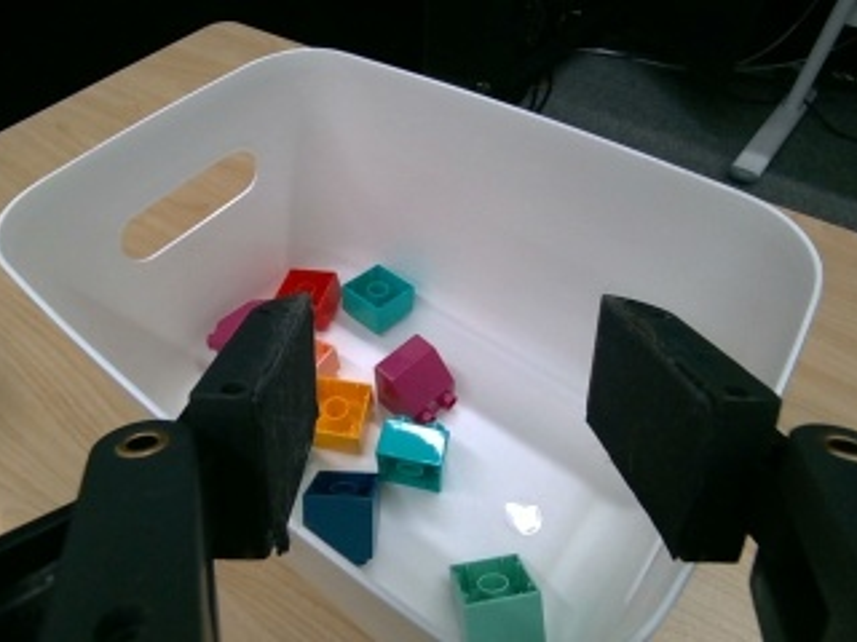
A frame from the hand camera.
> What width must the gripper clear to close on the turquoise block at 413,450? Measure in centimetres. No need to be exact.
3 cm
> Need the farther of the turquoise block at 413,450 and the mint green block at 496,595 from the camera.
The turquoise block
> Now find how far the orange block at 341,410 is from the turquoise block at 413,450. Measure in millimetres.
51 mm
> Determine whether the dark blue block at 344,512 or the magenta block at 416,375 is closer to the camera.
The dark blue block
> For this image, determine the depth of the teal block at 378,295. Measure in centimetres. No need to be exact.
35 cm
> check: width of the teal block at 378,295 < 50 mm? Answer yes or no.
Yes
